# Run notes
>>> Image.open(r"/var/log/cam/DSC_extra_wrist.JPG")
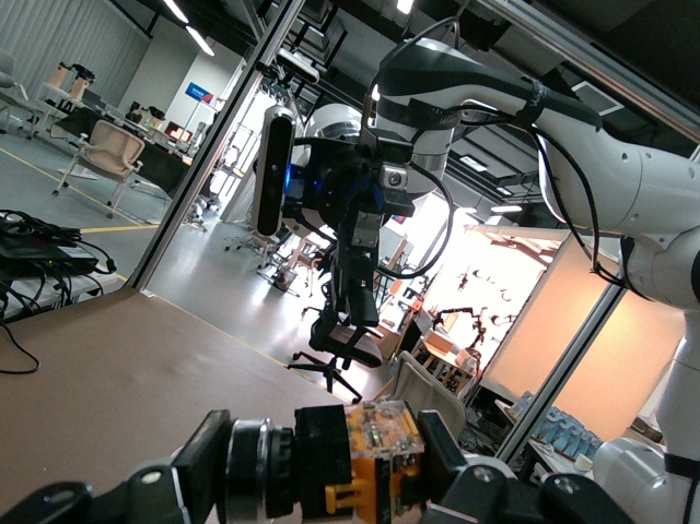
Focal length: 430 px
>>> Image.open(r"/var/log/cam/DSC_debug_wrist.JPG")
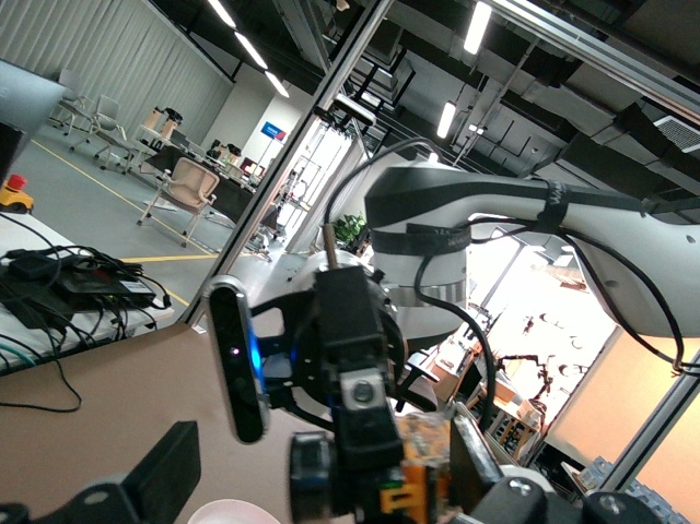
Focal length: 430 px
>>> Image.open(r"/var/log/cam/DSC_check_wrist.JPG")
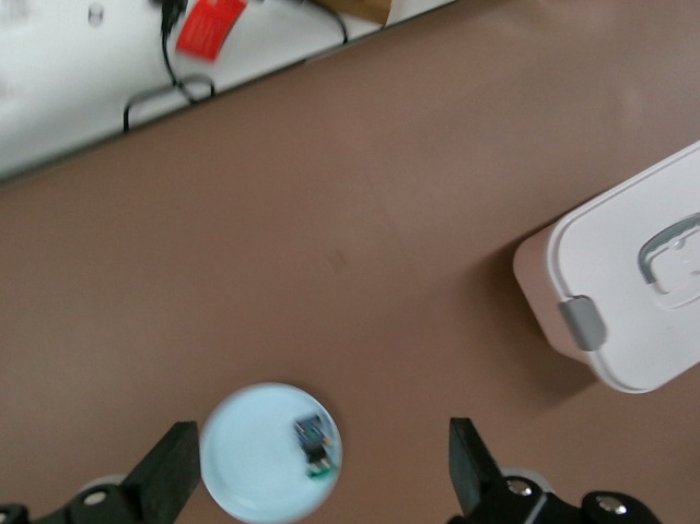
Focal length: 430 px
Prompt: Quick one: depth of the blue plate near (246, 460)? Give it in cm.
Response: 58.1

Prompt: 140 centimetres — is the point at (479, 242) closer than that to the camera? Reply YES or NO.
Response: YES

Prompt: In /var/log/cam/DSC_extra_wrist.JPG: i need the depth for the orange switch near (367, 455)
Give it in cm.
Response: 12.3

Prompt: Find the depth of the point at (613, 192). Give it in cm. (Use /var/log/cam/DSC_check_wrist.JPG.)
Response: 51.2

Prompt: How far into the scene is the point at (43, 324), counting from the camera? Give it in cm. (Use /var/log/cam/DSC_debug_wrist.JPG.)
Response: 80.0

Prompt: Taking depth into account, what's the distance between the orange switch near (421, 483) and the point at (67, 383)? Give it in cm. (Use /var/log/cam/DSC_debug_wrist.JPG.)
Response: 77.0

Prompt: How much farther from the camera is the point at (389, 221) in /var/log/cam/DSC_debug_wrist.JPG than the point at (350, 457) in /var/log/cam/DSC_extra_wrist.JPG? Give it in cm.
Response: 25.7

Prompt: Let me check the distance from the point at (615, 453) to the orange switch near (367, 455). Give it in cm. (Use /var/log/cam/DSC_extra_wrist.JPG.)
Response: 74.9

